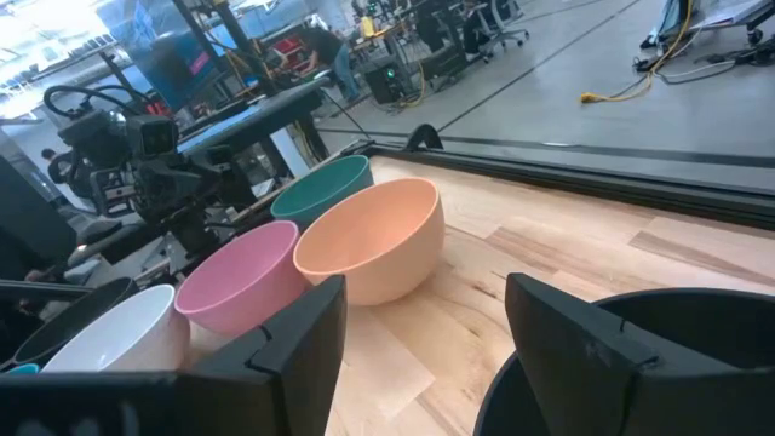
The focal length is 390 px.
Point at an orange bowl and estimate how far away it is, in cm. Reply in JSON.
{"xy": [372, 241], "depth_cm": 43.9}
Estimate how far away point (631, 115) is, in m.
2.19
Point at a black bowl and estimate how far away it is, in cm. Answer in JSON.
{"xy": [50, 338], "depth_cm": 57.0}
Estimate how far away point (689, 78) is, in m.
2.21
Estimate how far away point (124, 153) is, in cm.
52.7
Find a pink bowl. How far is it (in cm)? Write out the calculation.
Position in the image: (257, 292)
Edges: (190, 319), (292, 251)
Size in the image = sqrt((292 - 190)^2 + (319 - 251)^2) = 123 px
True size ≈ 11.5 cm
Distance = focal length * true size / size in the image = 390 * 11.5 / 123 = 36.5 cm
